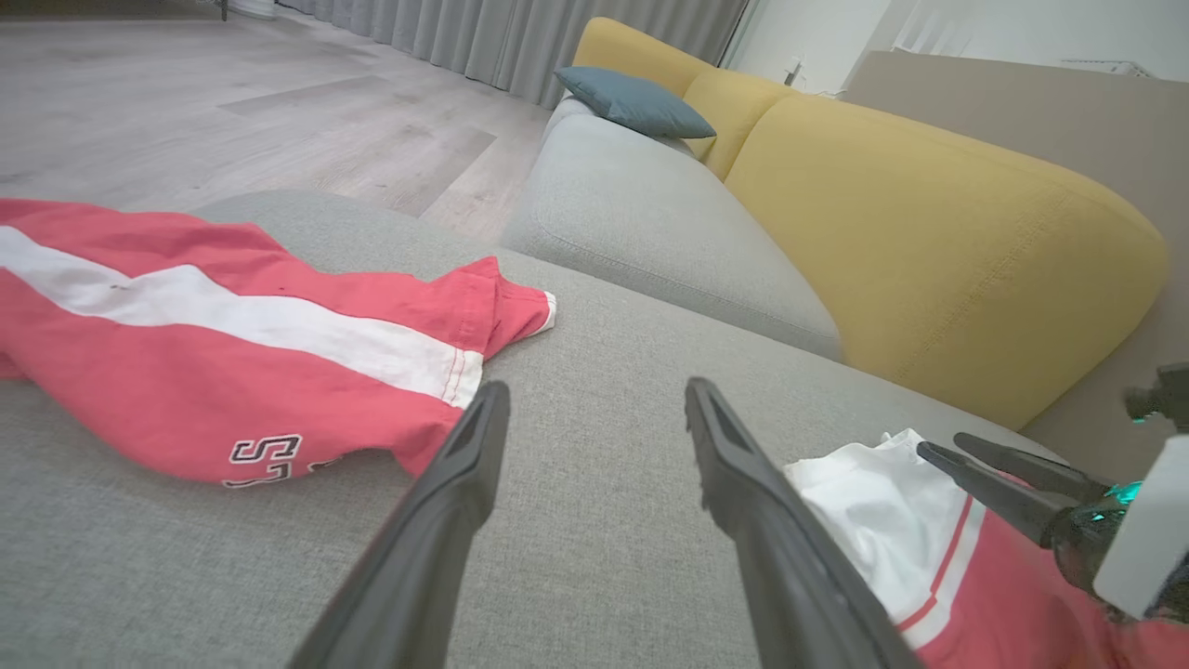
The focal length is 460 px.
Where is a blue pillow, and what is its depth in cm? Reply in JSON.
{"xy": [637, 101], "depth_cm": 156.5}
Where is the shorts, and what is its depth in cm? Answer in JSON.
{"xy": [186, 317], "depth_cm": 19.4}
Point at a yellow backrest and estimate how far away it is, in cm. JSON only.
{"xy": [930, 242], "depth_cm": 68.4}
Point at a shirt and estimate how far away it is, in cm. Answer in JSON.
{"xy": [882, 521], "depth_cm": 26.5}
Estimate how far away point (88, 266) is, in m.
0.195
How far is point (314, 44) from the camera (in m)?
2.415
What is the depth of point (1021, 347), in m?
0.634
